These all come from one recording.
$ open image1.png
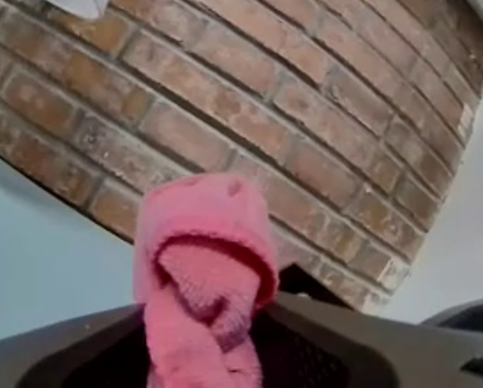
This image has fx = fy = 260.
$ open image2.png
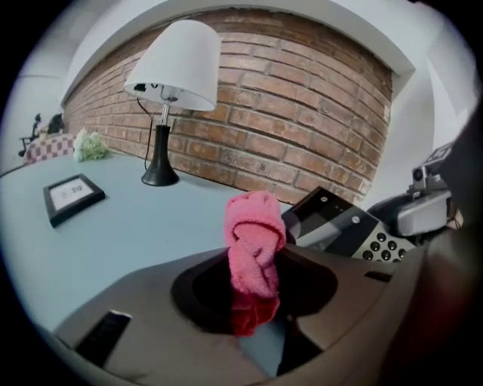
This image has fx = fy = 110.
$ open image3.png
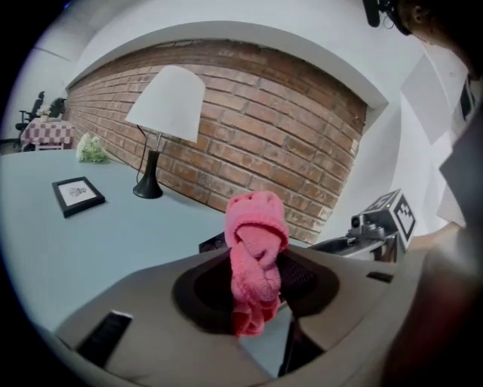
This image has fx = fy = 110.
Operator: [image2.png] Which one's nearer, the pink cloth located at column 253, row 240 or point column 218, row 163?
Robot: pink cloth located at column 253, row 240
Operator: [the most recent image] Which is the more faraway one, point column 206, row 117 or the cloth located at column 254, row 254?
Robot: point column 206, row 117
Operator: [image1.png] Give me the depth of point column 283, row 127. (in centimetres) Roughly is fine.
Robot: 33
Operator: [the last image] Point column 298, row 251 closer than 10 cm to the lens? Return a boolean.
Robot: True
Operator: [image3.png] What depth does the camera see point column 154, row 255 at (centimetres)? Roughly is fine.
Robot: 15
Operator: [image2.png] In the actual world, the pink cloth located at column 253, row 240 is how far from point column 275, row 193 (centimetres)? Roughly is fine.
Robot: 27
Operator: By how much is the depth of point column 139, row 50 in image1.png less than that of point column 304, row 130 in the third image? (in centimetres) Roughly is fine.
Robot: 8
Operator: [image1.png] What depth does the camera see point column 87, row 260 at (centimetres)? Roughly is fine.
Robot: 21
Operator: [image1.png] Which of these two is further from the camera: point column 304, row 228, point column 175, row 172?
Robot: point column 304, row 228
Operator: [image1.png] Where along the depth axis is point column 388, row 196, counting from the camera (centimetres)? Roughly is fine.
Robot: 38
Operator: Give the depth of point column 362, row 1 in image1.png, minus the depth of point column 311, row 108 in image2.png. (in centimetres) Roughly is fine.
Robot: 8
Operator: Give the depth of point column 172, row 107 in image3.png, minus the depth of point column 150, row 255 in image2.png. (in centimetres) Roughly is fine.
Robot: 9
